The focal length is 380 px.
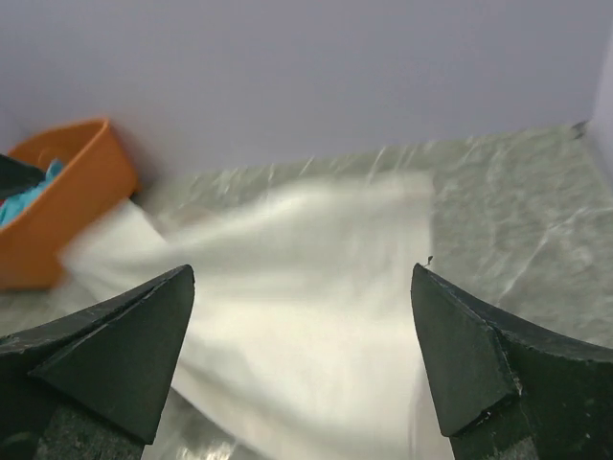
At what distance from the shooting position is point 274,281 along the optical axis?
588 mm

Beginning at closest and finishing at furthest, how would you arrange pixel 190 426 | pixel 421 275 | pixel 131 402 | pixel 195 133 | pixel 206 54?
1. pixel 131 402
2. pixel 421 275
3. pixel 190 426
4. pixel 206 54
5. pixel 195 133

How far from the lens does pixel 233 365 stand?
0.49 meters

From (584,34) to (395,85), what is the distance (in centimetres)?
28.8

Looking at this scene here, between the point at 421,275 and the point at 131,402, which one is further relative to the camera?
the point at 421,275

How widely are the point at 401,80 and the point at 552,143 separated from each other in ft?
0.91

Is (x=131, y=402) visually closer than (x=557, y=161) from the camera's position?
Yes

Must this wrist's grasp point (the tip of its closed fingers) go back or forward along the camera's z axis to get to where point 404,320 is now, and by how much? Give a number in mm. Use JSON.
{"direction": "forward", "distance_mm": 329}

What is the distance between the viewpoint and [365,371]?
44.1 centimetres

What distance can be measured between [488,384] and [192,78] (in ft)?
2.54

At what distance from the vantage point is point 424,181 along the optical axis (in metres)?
0.65

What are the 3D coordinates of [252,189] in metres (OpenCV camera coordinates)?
(-0.128, -0.081, 0.780)

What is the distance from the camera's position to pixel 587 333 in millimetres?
410

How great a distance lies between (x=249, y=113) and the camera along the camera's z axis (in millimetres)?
761

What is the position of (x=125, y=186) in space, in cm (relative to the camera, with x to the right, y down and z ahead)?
(-42.8, -9.6, 85.0)

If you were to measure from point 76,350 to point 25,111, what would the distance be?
1.04 meters

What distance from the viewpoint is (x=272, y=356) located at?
19.09 inches

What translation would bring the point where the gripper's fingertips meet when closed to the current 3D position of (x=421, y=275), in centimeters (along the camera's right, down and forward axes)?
(4.4, -0.2, -1.4)

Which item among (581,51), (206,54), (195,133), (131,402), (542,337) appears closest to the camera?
(542,337)

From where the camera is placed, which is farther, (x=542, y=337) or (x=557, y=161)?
(x=557, y=161)

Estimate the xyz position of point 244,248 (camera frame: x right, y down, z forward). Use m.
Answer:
(-0.121, 0.035, 0.655)

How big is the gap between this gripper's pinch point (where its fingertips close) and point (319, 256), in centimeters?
44.8

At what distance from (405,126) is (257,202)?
32.3cm

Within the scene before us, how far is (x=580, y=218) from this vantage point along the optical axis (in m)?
0.51

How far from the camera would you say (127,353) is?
0.10 m

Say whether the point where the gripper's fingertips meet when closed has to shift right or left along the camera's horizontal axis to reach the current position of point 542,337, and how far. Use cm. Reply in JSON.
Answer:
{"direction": "right", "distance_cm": 5.4}

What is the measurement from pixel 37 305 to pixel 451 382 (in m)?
0.83
